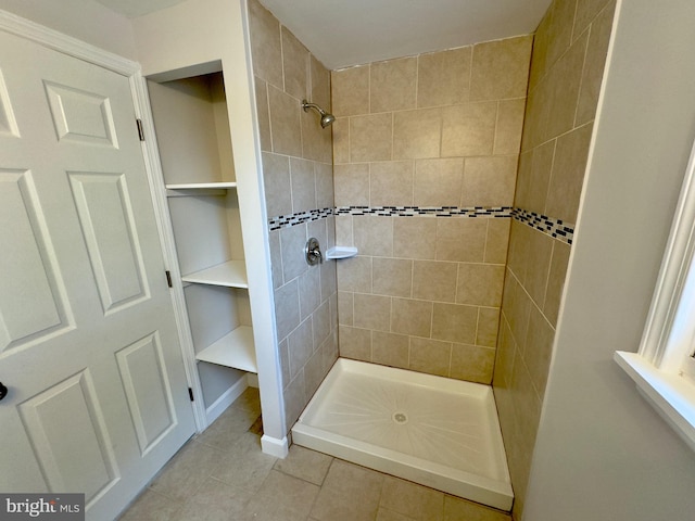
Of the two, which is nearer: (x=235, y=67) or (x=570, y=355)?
(x=570, y=355)

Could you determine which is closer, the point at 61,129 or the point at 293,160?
the point at 61,129

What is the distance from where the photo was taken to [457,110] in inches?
61.2

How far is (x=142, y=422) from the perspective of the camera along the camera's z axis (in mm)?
1304

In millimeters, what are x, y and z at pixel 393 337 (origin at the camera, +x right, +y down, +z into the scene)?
(356, 591, 2037)

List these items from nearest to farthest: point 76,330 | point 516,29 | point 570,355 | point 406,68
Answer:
point 570,355 → point 76,330 → point 516,29 → point 406,68

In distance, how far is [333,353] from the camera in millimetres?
2123

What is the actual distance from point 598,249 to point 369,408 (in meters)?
1.56

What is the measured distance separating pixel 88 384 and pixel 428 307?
1837 mm

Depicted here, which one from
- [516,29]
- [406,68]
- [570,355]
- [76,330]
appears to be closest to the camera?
[570,355]

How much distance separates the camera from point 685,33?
1.78ft

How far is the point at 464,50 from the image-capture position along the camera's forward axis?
58.2 inches

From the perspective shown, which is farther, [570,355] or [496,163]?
[496,163]

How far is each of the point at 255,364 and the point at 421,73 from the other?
1961 mm

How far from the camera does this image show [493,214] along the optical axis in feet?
5.31

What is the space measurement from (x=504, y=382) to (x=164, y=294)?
1.96 m

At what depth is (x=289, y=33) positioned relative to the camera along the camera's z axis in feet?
4.28

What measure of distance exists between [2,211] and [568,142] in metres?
1.85

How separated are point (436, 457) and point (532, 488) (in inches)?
19.9

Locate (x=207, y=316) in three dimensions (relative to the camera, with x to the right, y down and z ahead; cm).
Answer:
(-87, 35, 165)

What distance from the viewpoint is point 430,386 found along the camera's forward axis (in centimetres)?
196

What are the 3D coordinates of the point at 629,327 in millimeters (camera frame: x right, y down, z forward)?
(737, 175, 690)

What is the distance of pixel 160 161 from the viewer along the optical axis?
130 cm
